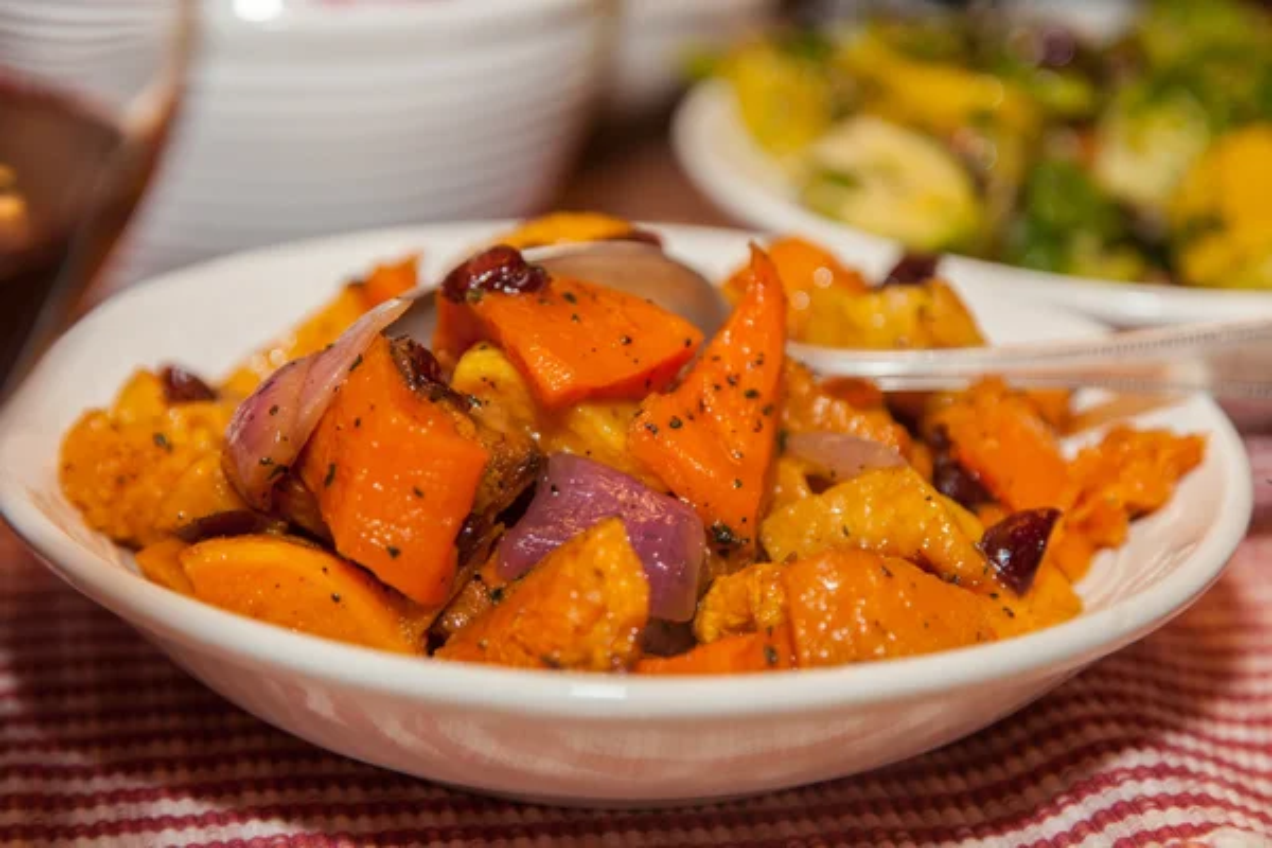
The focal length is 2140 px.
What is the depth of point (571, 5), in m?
0.483
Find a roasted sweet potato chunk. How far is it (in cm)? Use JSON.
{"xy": [395, 475], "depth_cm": 30.0}
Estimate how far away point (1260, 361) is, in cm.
36.8
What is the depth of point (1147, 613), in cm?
29.6
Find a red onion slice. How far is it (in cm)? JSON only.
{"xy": [293, 408], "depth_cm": 31.5}
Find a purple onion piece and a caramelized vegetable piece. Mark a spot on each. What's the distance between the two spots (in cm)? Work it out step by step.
Purple onion piece: at (641, 520), depth ~ 30.9 cm
Caramelized vegetable piece: at (723, 416), depth ~ 32.8 cm
Difference in the image plane ~ 2.0 cm
Depth difference = 32.8 - 30.9 = 1.9 cm
Straight-line distance = sqrt(difference in the image plane**2 + depth difference**2) = sqrt(2.0**2 + 1.9**2) = 2.8 cm
